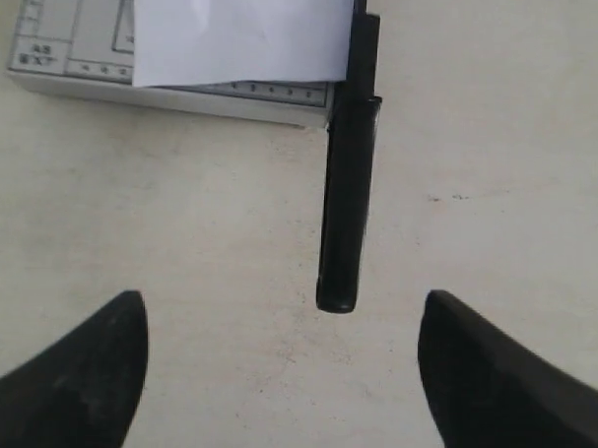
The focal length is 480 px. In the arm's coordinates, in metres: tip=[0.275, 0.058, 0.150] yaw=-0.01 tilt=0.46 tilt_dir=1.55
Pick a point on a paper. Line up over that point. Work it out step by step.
Paper: at (203, 31)
Where the gripper would land: (278, 279)
Gap right in the picture ≈ -0.044 m
Gap up in the picture ≈ 0.135 m
Picture right, in the arm's axes = (cos(yaw), sin(yaw)) = (cos(-0.01), sin(-0.01)) = (1.000, -0.010)
Picture up, in the arm's axes = (-sin(yaw), cos(yaw)) = (0.010, 1.000)
Move = gap right × picture right + gap up × picture up = -0.044 × (1.000, -0.010) + 0.135 × (0.010, 1.000) = (-0.043, 0.135) m
Target = tip + move = (0.275, 0.058) + (-0.043, 0.135) = (0.232, 0.193) m
Length of the move = √((-0.043)² + 0.135²) = 0.142 m
Lined up already (within 0.02 m)? 0.142 ≥ 0.02, so no
